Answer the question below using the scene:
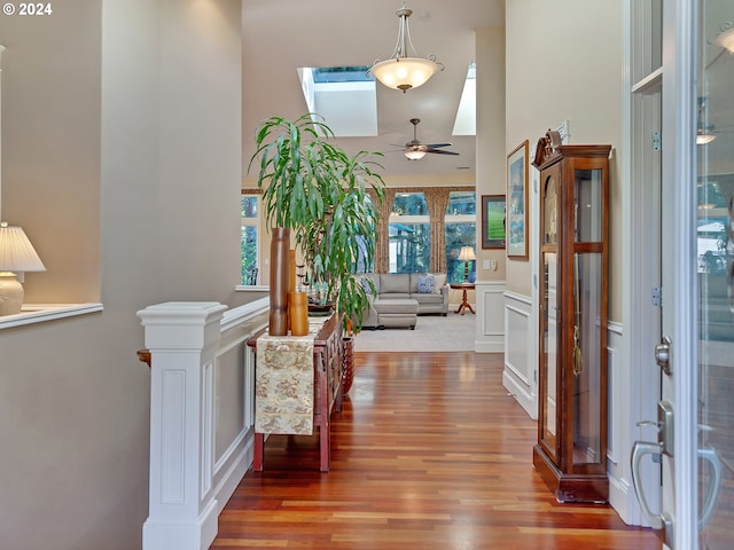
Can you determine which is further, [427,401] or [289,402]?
[427,401]

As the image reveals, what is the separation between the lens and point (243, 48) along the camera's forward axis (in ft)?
19.9

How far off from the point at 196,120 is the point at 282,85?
3.24 m

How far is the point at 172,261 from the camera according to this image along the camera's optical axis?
13.0ft

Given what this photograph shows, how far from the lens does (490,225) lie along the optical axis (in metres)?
6.13

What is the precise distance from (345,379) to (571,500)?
202 cm

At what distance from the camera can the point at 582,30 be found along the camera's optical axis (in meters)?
2.57

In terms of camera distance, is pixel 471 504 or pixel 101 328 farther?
pixel 101 328

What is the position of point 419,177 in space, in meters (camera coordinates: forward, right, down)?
(11.23, 1.27, -2.39)

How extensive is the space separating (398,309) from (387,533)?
6.15 meters

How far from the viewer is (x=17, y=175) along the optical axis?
9.93ft

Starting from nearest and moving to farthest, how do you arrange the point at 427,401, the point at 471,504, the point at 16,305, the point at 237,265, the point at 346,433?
the point at 471,504
the point at 16,305
the point at 346,433
the point at 427,401
the point at 237,265

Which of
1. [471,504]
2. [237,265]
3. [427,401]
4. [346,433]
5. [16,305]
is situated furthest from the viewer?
[237,265]

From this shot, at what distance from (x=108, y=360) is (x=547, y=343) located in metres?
2.78

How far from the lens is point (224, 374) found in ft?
7.30

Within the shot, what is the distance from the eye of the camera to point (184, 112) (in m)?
4.08

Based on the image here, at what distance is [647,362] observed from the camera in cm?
201

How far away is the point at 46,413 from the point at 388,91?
6.72 m

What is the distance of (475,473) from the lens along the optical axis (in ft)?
8.29

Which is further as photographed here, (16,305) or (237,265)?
(237,265)

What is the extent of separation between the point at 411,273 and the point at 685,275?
1022 centimetres

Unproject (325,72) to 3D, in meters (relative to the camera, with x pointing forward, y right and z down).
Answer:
(8.07, -0.73, -3.54)

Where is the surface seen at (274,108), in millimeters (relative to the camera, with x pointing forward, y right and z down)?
(7742, -1551, -2803)
